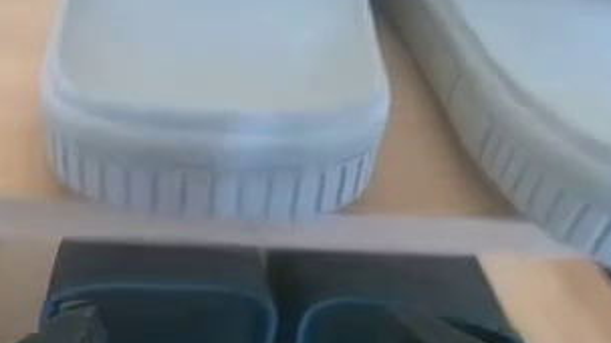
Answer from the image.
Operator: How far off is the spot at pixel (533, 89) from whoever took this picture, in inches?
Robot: About 6.7 inches
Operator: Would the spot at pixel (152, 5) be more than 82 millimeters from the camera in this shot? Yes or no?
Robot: Yes
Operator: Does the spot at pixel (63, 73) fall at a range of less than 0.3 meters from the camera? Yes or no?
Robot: Yes
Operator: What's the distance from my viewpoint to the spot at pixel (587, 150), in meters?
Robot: About 0.153 meters
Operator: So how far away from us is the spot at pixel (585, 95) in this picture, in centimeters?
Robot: About 17.4 centimeters
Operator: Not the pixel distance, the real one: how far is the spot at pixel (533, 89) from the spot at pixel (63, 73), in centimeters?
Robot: About 11.0 centimeters
